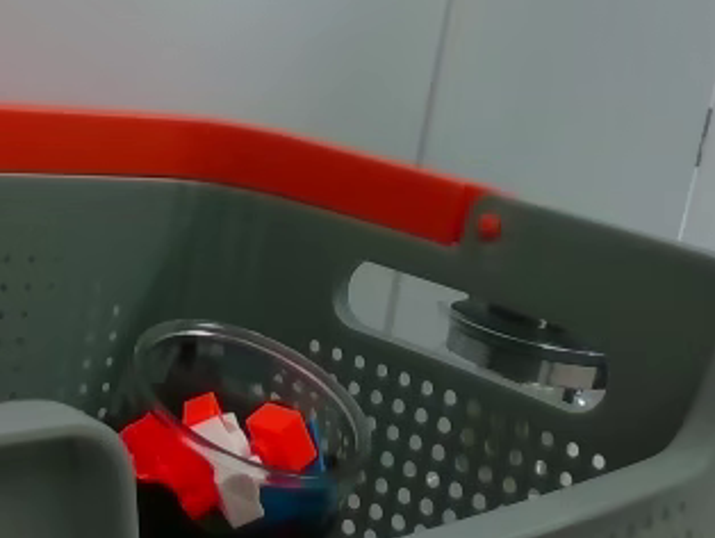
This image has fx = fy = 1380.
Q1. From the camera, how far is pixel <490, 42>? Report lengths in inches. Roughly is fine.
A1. Maybe 28 inches.

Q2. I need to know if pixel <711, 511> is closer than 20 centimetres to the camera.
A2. no

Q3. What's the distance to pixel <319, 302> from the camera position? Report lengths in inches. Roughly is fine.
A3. I'd estimate 21 inches.

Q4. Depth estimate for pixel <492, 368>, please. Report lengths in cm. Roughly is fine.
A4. The camera is 64 centimetres from pixel <492, 368>.

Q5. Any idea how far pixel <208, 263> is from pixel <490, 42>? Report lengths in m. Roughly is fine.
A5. Looks like 0.25 metres.

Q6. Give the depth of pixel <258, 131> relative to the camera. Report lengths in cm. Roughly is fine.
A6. It's roughly 53 centimetres from the lens.

